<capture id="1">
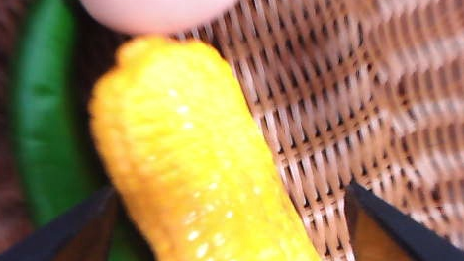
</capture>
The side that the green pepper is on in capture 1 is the left.
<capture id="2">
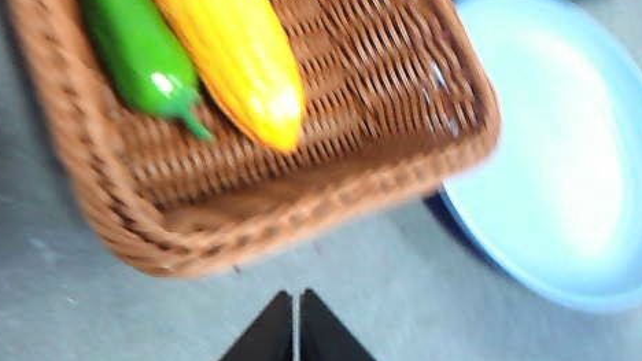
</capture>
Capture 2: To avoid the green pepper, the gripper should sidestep right.
